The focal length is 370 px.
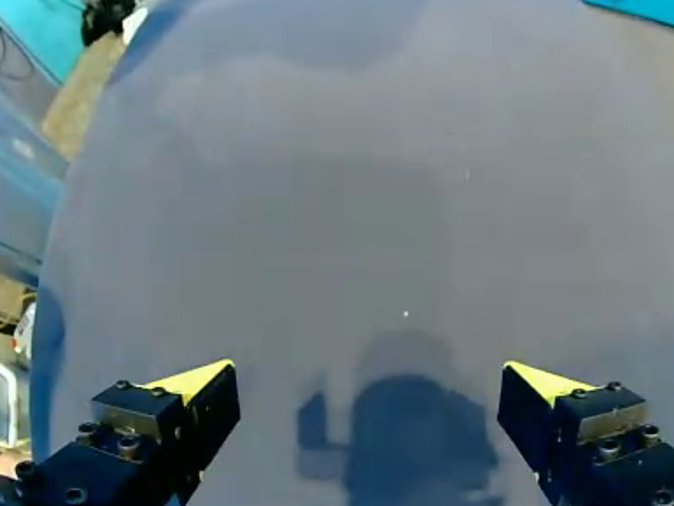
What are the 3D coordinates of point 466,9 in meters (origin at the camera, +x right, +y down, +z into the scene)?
(0.140, -0.272, 0.328)

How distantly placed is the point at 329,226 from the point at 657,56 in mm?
445

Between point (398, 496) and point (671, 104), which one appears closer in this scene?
point (398, 496)

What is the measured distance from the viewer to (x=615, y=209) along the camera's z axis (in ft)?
0.78

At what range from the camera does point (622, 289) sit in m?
0.22

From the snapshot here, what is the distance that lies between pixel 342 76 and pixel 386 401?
0.28 meters

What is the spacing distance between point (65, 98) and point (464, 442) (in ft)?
8.41

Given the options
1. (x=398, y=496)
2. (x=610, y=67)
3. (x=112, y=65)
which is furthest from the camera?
(x=112, y=65)

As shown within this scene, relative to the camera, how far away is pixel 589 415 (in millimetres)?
59

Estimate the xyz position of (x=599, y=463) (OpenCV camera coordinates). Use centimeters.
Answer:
(5.0, 4.3, 5.0)

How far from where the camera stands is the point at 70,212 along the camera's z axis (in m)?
0.34

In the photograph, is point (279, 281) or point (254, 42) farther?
point (254, 42)

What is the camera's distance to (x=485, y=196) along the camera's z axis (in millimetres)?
262

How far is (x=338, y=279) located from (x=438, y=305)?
73 millimetres

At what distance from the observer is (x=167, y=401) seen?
7.4cm

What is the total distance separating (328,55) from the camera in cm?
33.5

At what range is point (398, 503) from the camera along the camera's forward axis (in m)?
0.21

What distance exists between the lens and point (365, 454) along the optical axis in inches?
8.85

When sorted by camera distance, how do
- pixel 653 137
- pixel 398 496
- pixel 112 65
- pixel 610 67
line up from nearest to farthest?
pixel 398 496
pixel 653 137
pixel 610 67
pixel 112 65

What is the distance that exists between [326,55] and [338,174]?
145 millimetres

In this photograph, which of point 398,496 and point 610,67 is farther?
point 610,67

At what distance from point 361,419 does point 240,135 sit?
260 mm

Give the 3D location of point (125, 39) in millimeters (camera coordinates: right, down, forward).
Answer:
(-1297, -1232, 1657)
